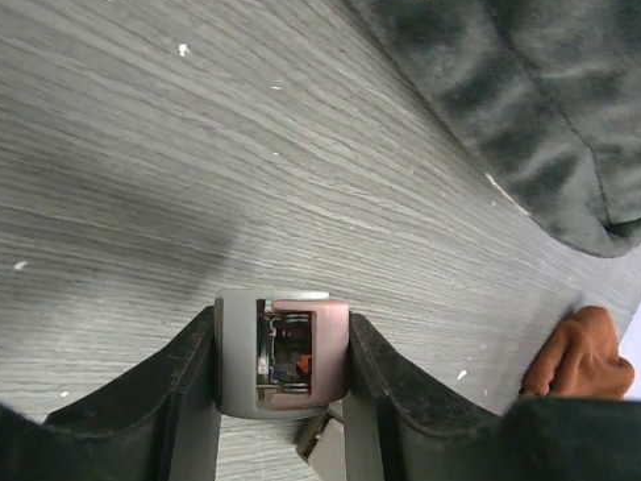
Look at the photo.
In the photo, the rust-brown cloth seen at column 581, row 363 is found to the right of the gripper.
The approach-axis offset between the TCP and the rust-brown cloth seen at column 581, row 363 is 5.8 inches.
